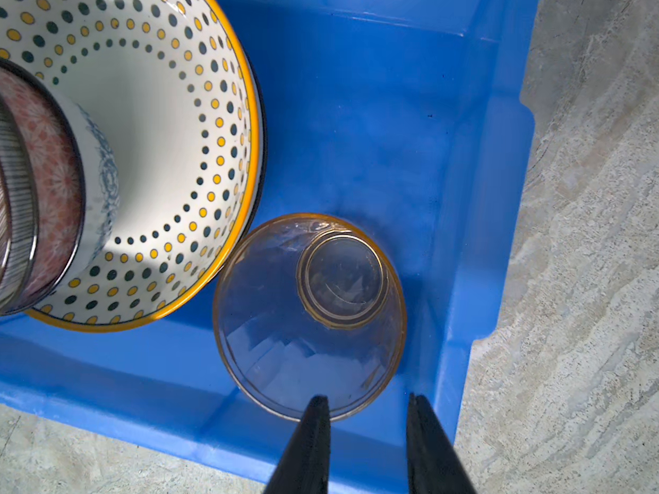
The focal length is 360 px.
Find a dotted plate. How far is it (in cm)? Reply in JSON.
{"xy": [151, 62], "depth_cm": 21.7}
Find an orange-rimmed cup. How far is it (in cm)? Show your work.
Position in the image: (311, 317)
Opposite edges: (213, 317), (406, 315)
Size in pixels = sqrt((406 - 213)^2 + (317 - 315)^2) = 193 px
Physical size: about 8.3 cm
Distance = focal length * physical size / size in pixels = 360 * 8.3 / 193 = 15.5 cm
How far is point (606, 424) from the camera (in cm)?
23.1
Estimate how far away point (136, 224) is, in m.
0.23
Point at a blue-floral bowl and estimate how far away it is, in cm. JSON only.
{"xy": [101, 190], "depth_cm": 17.7}
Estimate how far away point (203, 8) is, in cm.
18.7
